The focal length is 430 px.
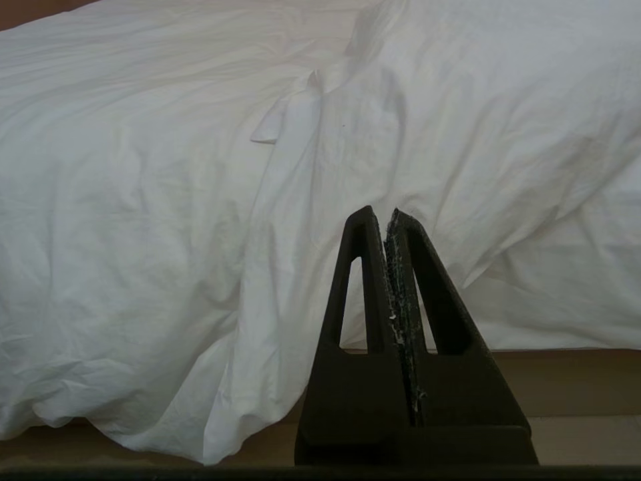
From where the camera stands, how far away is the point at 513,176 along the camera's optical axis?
38.3 centimetres

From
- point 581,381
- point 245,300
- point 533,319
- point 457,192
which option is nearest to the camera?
point 457,192

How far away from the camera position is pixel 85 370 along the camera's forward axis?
447 millimetres

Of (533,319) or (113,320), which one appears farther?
(533,319)

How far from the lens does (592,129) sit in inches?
15.19

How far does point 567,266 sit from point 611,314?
3.97 inches

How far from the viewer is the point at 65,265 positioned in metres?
0.462

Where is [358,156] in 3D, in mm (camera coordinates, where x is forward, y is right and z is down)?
(406, 37, -79)

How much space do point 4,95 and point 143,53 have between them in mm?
232

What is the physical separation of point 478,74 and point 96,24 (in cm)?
91.0

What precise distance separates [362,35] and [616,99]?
29.1cm

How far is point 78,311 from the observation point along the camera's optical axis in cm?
44.3

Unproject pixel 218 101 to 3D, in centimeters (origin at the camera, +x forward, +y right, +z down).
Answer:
(54.2, -12.5, -17.1)

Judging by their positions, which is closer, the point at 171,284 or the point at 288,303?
the point at 288,303

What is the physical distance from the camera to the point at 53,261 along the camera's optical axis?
0.464m

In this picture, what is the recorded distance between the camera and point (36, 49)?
780mm

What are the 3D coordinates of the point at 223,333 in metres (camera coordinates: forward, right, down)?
(0.467, -0.103, 0.099)

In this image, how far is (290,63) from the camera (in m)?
0.660

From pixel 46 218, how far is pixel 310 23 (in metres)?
0.672

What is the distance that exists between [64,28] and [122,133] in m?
0.603

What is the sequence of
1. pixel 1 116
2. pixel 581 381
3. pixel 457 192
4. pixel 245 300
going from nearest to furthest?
pixel 457 192, pixel 245 300, pixel 1 116, pixel 581 381

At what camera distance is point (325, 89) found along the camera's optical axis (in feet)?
1.465
